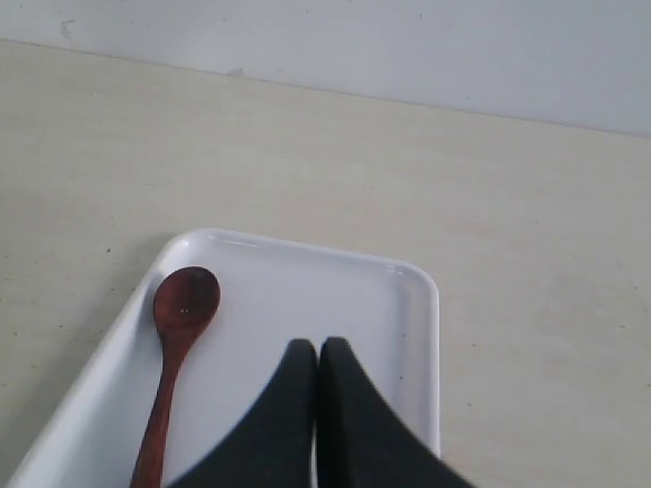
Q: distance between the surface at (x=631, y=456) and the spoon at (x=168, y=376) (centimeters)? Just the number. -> 27.2
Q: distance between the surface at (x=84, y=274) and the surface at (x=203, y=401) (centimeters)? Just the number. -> 14.3
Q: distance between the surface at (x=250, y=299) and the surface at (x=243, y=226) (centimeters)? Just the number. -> 8.9
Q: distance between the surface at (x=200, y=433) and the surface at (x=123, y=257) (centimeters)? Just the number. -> 16.5
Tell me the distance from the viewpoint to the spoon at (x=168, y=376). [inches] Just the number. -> 12.9
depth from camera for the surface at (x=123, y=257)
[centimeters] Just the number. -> 41.2
